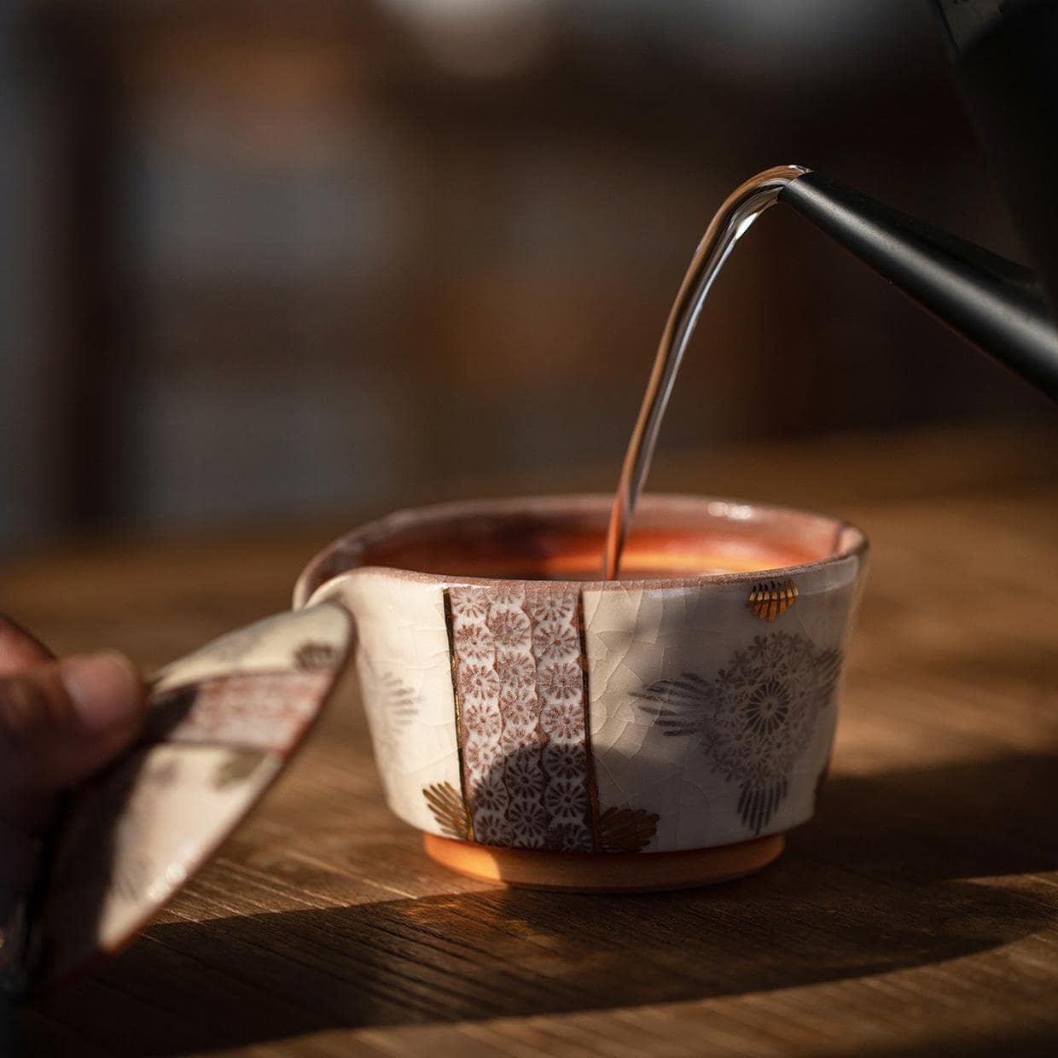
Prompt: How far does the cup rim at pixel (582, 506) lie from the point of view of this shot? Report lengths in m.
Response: 0.384 metres

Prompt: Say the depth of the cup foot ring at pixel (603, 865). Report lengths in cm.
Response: 32.1 centimetres

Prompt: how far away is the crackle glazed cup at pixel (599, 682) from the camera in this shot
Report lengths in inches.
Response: 12.2 inches

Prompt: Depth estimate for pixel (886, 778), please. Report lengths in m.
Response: 0.387 metres

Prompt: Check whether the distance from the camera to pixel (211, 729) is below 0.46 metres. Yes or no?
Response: yes

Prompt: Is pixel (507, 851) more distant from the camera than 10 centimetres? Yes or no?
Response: yes

